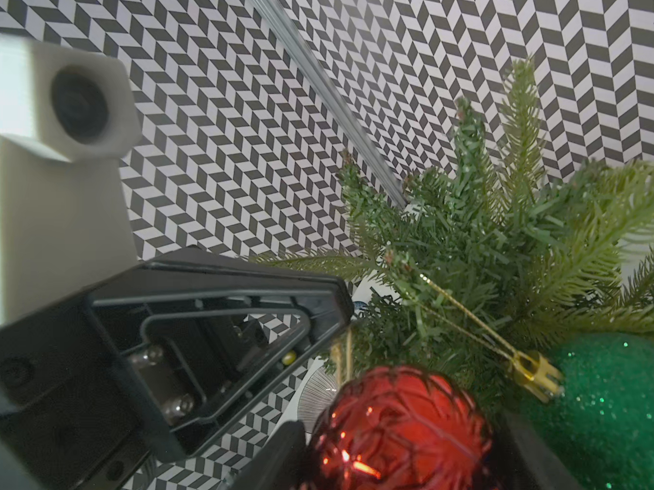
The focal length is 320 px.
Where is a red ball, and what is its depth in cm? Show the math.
Location: (401, 452)
Opposite edges: (308, 447), (493, 447)
Span in pixels = 493 − 308 = 185 px
True span ≈ 4.3 cm
Depth = focal length × true span ÷ span in pixels = 320 × 4.3 ÷ 185 = 7.4 cm
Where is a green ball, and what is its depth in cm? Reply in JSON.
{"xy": [636, 431], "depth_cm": 9.2}
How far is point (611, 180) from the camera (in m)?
0.131
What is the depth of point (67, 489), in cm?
9.8
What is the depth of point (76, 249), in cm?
10.7
